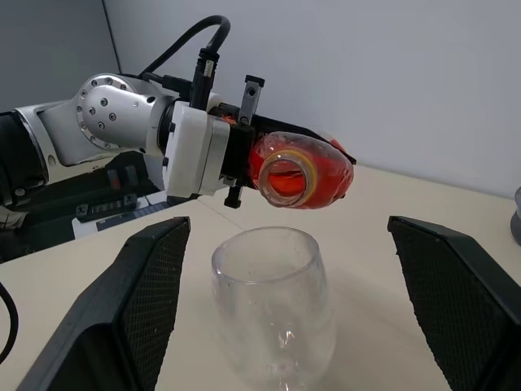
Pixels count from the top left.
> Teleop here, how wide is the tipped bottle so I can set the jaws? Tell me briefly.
The span of the tipped bottle from edge to edge is 4.7 cm.
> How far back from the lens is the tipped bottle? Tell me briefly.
From the viewpoint of this photo, the tipped bottle is 18.1 cm away.
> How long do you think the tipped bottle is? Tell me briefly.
The actual length of the tipped bottle is close to 6.8 cm.
